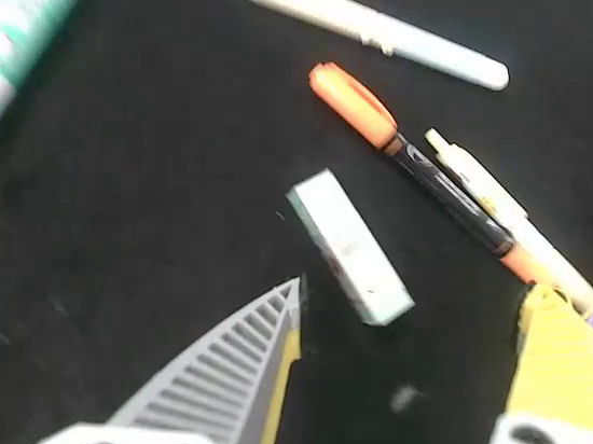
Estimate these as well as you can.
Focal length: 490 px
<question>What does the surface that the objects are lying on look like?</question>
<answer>A plain black surface</answer>
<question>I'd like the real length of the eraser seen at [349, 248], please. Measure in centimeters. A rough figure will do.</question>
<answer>6</answer>
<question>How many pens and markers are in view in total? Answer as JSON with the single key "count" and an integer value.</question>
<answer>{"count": 3}</answer>
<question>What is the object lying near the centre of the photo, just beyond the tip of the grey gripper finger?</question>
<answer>A small white rectangular block, like an eraser</answer>
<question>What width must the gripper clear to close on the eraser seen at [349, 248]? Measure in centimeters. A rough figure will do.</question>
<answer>2</answer>
